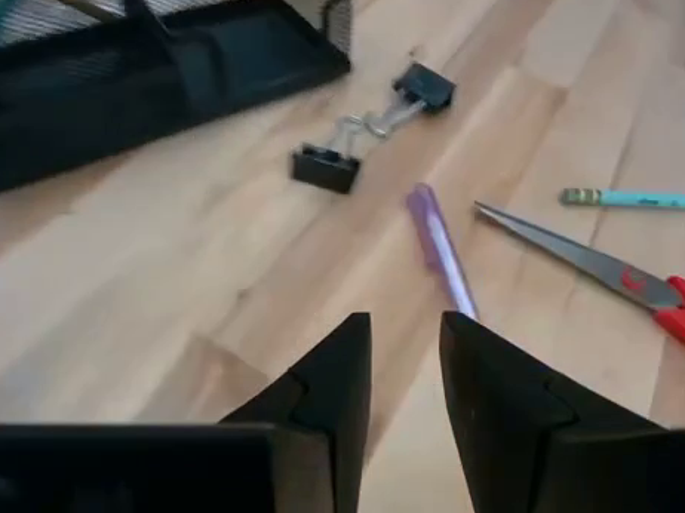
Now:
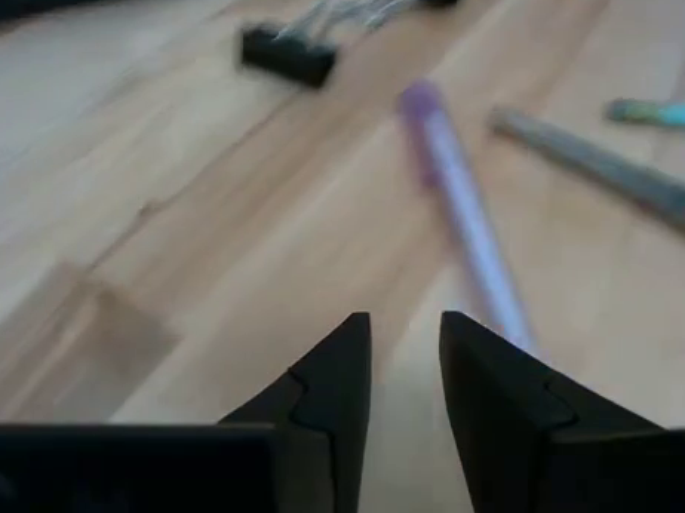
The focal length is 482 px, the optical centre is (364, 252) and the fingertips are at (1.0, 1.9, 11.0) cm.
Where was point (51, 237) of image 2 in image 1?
[183, 316]
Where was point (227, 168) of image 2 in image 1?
[291, 259]
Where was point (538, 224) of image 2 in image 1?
[509, 294]
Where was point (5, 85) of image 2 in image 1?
[134, 202]
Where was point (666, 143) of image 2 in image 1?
[604, 220]
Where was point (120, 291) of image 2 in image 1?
[234, 353]
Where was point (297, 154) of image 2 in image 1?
[337, 248]
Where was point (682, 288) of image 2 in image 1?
[608, 335]
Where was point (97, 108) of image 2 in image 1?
[198, 217]
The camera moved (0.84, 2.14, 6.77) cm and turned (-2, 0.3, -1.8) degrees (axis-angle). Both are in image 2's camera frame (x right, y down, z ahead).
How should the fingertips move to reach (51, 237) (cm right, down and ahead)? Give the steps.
Match in image 1: (183, 316)
Lens distortion: small
With the camera's turn undone = (183, 316) rotated by (2, -0.3, 1.8) degrees = (179, 293)
Disparity in x = 179 − 51 = 128 px
Pixels from centre = 179 − 364 = -185 px
Depth = (focal length × move right − pixels from centre × move ahead) / disparity = (482 × 0.84 − (-185) × 6.77) / 128 = (404.88 − (-1252.45)) / 128 = 1657.33 / 128 = 12.9 cm
Right of the camera ≈ -8.5 cm
Down from the camera ≈ -0.4 cm
From the fingertips = (right, down, depth) − fingertips = (-8.5, -0.4, 12.9) − (1.0, 1.9, 11.0) = (-9.5, -2.3, 1.9) cm
Would the fingertips close on that exact spot? no
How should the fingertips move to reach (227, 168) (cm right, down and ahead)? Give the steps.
Match in image 1: (291, 259)
Lens distortion: small
With the camera's turn undone = (291, 259) rotated by (2, -0.3, 1.8) degrees = (288, 240)
Disparity in y = 240 − 168 = 72 px
Pixels from centre = 240 − 252 = -12 px
Depth = (focal length × move down − pixels from centre × move ahead) / disparity = (482 × 2.14 − (-12) × 6.77) / 72 = (1031.48 − (-81.24)) / 72 = 1112.72 / 72 = 15.5 cm
Right of the camera = (x − centre x) × depth / focal length = (227 − 364) × 15.5 / 482 = -4.4 cm
Down from the camera = (y − centre y) × depth / focal length = (168 − 252) × 15.5 / 482 = -2.7 cm
From the fingertips = (right, down, depth) − fingertips = (-4.4, -2.7, 15.5) − (1.0, 1.9, 11.0) = (-5.4, -4.6, 4.5) cm
Would the fingertips close on that exact spot? no
